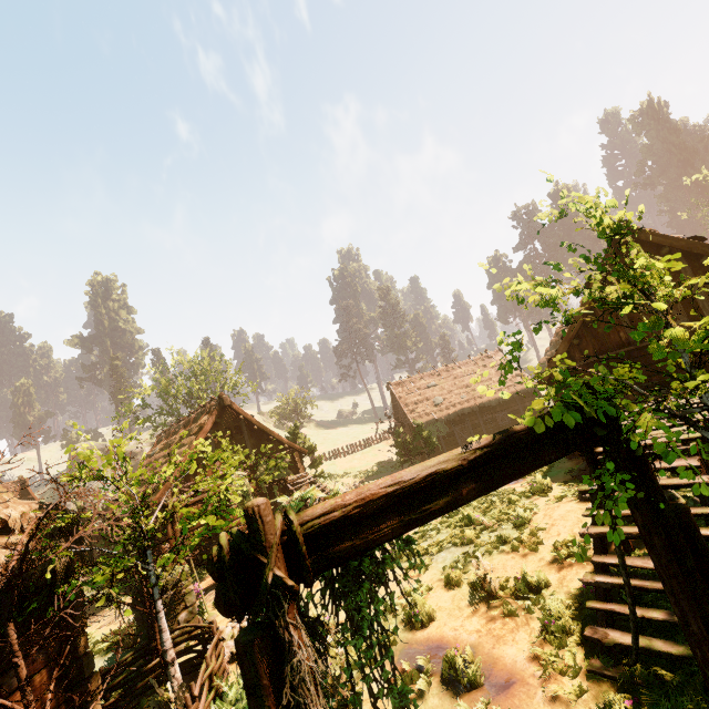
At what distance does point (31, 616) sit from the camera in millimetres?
6129

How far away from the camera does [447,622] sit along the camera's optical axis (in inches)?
269

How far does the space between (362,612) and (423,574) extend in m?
7.58

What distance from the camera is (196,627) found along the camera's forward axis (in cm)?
780

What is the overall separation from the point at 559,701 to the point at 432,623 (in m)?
2.78

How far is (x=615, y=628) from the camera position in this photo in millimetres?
4848

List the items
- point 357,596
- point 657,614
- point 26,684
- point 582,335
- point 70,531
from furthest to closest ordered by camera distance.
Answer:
point 582,335, point 70,531, point 657,614, point 26,684, point 357,596

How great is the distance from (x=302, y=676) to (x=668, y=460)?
2904 millimetres

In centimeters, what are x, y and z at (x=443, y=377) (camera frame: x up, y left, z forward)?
(-226, -888, 3528)

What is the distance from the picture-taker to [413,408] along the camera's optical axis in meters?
32.6

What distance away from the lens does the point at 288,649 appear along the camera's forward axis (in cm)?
210

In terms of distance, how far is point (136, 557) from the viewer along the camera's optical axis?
279 inches

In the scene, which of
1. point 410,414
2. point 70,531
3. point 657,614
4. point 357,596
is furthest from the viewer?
point 410,414

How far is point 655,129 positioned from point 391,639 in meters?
95.5

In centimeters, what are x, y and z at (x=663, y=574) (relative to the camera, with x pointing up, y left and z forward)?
(-199, -279, 321)

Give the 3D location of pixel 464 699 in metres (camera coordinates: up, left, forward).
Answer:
(-4.95, -1.58, 5.09)

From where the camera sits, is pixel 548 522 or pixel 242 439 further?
pixel 242 439

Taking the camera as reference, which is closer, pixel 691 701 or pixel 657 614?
pixel 691 701

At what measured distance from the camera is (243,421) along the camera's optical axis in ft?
70.9

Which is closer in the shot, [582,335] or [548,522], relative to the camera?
[548,522]

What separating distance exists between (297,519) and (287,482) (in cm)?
1793

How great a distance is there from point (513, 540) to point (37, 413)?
342 ft

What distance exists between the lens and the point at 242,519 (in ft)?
20.3
